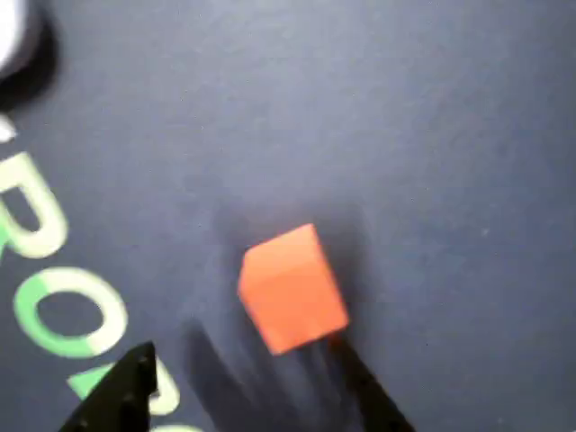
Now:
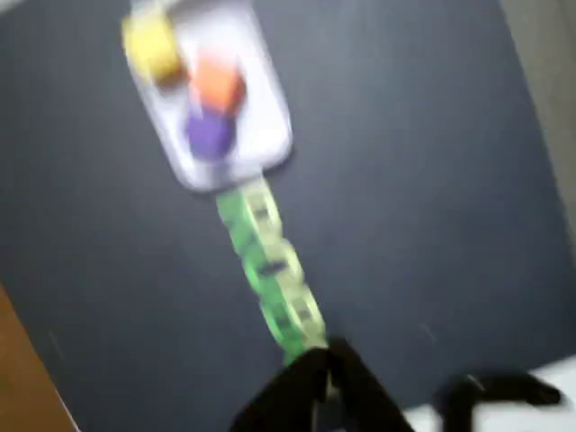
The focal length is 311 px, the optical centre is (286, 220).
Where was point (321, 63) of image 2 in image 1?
out of view
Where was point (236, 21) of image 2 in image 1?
out of view
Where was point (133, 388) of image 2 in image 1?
out of view
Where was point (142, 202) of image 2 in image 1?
out of view
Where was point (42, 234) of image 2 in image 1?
out of view
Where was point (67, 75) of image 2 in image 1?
out of view
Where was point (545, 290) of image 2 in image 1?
out of view
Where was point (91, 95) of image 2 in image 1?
out of view
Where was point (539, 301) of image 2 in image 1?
out of view
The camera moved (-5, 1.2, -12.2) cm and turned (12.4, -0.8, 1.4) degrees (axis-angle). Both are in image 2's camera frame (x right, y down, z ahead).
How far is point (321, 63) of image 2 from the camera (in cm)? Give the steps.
In image 1: out of view, so can't triangulate
Estimated depth ≈ 21.2 cm
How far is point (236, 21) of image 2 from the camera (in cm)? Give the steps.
In image 1: out of view, so can't triangulate
Estimated depth ≈ 21.1 cm
